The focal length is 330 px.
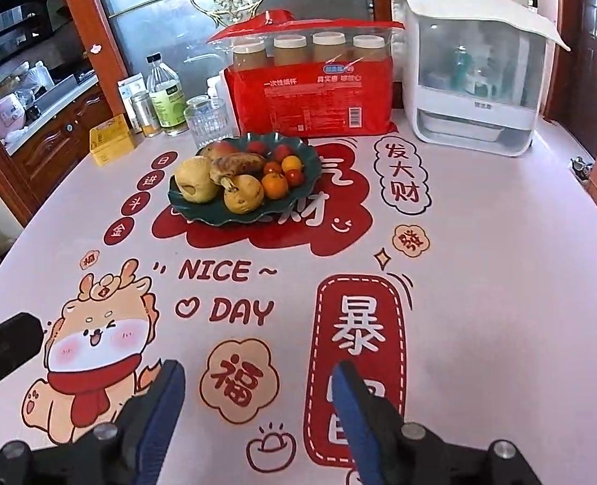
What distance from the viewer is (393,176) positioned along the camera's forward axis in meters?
0.495

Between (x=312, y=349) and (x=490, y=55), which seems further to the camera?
(x=490, y=55)

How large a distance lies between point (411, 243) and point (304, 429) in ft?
0.837

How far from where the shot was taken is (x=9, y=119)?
984 mm

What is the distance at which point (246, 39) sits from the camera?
1.553ft

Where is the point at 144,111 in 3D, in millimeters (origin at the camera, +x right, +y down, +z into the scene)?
(-344, -315, 659)

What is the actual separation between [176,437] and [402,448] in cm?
27.1

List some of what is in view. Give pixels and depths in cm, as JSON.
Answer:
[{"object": "dark green plate", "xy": [214, 218], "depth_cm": 44.0}]

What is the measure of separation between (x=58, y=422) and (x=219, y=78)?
68.9 centimetres

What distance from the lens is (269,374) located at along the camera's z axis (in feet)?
0.977

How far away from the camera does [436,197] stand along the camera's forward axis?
45.6 cm

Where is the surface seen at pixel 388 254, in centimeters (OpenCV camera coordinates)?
(10.9, 1.3, 38.9)

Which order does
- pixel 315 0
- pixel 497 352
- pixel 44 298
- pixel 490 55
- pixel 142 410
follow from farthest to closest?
1. pixel 315 0
2. pixel 490 55
3. pixel 44 298
4. pixel 497 352
5. pixel 142 410

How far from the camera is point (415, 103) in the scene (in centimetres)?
50.5

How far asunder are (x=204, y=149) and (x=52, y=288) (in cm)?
33.1

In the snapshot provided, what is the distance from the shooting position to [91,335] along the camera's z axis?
0.338m

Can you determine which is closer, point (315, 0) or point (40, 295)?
point (40, 295)

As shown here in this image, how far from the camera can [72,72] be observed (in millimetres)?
1488
